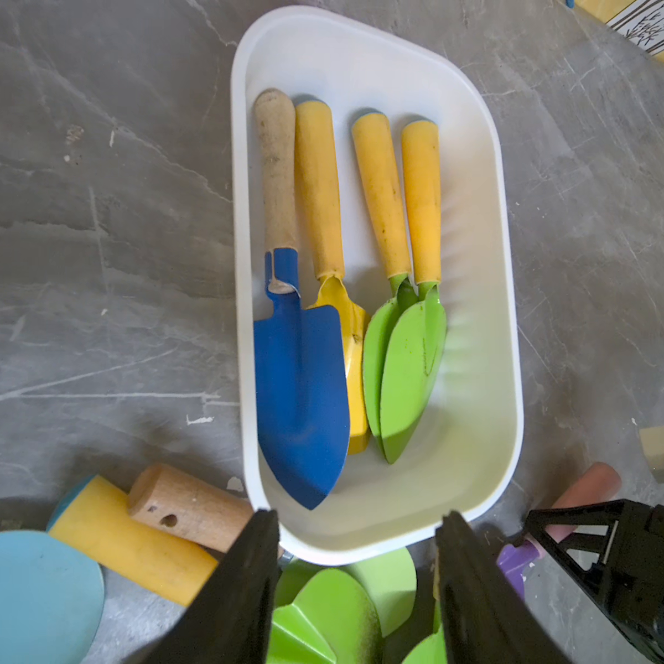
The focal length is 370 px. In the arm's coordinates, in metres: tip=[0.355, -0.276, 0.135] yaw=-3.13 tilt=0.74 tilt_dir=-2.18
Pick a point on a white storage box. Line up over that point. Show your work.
White storage box: at (507, 322)
Where the gripper would land: (242, 442)
Error right in the picture ≈ 0.142 m
Error up in the picture ≈ 0.064 m
Picture right, in the arm's axes = (cos(yaw), sin(yaw)) = (cos(-3.13), sin(-3.13)) = (-1.000, -0.012)
Picture up, in the arm's axes = (-sin(yaw), cos(yaw)) = (0.012, -1.000)
Move = error right * picture right + error up * picture up = 0.142 * (-1.000, -0.012) + 0.064 * (0.012, -1.000) = (-0.141, -0.066) m
Target = tip + move = (0.355, -0.276) + (-0.141, -0.066) = (0.214, -0.342) m
Length of the move = sqrt((-0.141)^2 + (-0.066)^2) = 0.156 m
Lined up before the move (within 0.02 m)? 0.156 >= 0.02, so no
